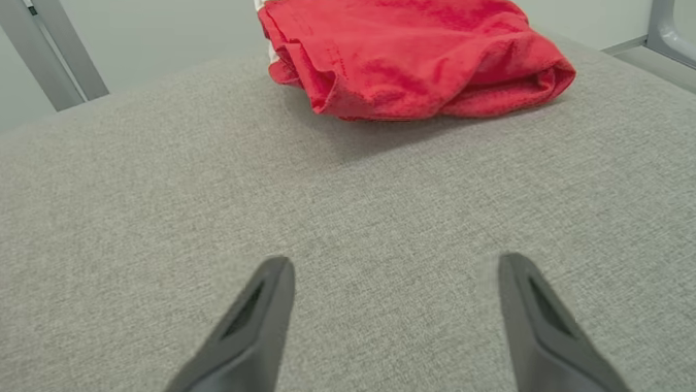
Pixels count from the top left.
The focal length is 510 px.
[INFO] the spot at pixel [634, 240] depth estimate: 21cm
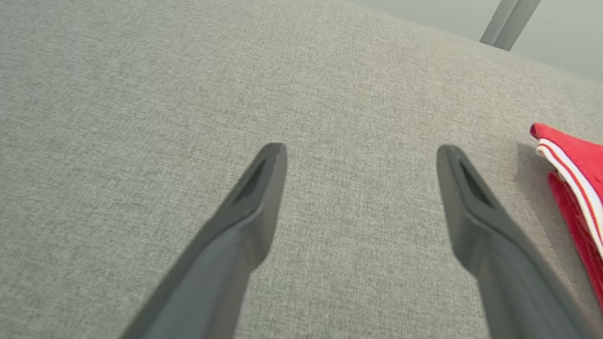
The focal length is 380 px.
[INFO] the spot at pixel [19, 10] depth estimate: 28cm
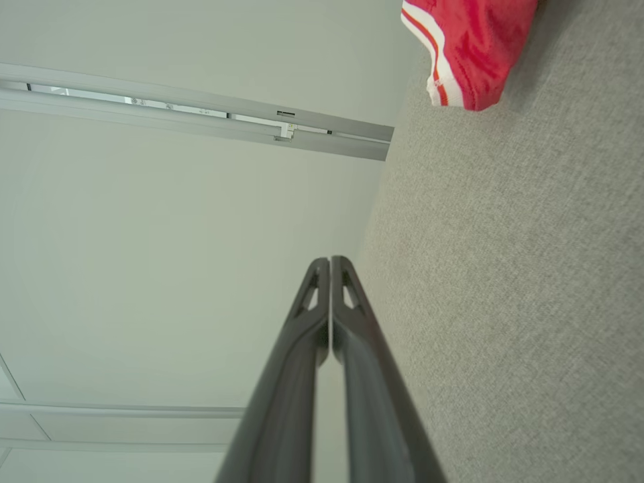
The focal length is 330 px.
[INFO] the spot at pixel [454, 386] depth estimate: 21cm
